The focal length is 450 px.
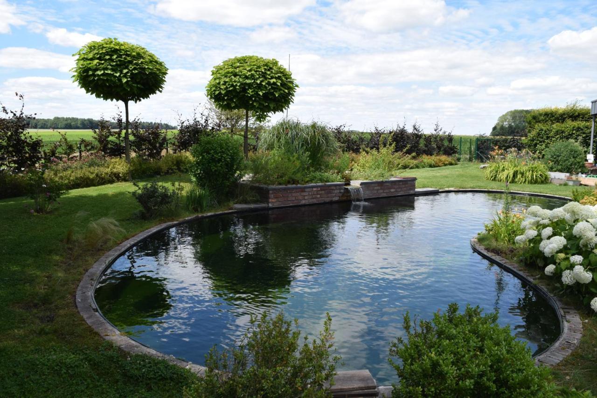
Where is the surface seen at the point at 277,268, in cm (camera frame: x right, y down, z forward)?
(-29, 96, 614)

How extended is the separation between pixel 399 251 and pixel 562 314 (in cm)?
263

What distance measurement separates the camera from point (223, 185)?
1066 centimetres

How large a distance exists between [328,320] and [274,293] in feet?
7.81

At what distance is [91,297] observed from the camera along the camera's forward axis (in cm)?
492

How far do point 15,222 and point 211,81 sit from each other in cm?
741

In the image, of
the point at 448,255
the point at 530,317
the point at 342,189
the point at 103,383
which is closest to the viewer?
the point at 103,383

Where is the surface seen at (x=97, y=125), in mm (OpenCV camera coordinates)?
(-7511, -2733, 16609)

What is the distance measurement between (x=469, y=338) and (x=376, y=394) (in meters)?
0.77

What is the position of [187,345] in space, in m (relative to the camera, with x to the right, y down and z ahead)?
(-0.98, 1.29, 3.92)

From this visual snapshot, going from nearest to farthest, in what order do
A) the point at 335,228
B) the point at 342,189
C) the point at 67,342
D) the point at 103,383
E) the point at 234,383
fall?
the point at 234,383, the point at 103,383, the point at 67,342, the point at 335,228, the point at 342,189

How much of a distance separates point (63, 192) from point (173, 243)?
317 cm

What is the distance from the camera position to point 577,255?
4.88 metres

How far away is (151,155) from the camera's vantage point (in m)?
16.6

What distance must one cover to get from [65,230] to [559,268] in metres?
7.30

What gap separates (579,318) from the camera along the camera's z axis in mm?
4547

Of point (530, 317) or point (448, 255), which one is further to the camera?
point (448, 255)

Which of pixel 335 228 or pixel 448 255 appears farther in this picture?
pixel 335 228

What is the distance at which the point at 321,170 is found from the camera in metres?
12.9

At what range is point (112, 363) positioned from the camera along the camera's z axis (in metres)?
3.44

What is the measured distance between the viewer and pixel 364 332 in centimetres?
420

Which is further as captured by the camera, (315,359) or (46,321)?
(46,321)

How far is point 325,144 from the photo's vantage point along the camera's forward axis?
12641 millimetres
